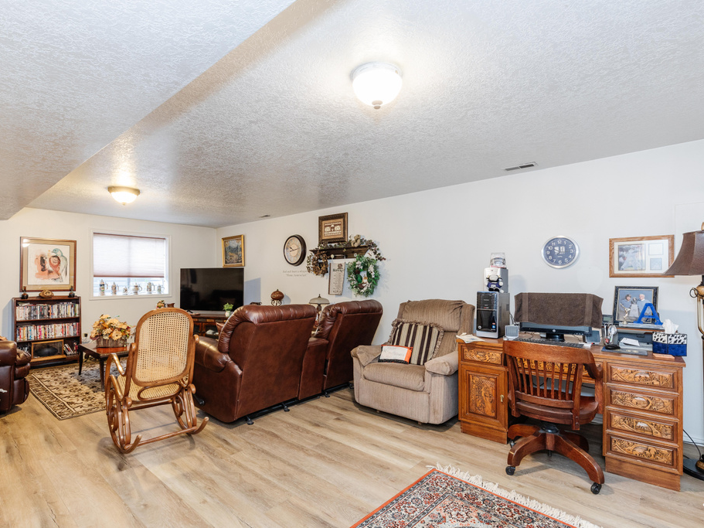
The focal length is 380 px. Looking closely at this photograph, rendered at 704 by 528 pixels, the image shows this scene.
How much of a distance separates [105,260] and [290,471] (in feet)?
19.5

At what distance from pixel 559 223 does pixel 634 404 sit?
1839mm

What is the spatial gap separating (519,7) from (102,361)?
17.2 feet

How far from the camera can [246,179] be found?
14.1 ft

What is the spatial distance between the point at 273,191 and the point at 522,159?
9.59 ft

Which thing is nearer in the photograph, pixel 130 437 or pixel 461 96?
pixel 461 96

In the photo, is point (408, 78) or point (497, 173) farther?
point (497, 173)

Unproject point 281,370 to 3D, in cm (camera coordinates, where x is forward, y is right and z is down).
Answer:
(371, -69, 105)

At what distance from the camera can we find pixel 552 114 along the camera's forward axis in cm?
269

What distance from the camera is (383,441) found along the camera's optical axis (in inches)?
126

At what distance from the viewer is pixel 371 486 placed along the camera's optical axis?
98.3 inches

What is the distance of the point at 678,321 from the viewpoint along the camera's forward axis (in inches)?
130

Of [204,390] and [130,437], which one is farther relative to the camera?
[204,390]

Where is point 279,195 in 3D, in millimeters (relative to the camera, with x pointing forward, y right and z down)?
(5141, -994, -936)

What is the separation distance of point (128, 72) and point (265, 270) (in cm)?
561

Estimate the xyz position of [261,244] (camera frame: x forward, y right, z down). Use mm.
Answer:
(7277, -1752, -373)

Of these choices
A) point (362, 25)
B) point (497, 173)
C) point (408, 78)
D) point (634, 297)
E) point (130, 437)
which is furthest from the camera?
point (497, 173)

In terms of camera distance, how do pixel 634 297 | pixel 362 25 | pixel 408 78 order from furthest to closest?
pixel 634 297 > pixel 408 78 > pixel 362 25

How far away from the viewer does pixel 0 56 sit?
5.14 feet

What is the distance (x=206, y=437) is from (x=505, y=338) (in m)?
2.75

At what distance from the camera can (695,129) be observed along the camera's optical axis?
9.78 ft

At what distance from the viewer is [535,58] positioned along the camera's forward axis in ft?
6.57

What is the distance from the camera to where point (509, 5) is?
1607mm
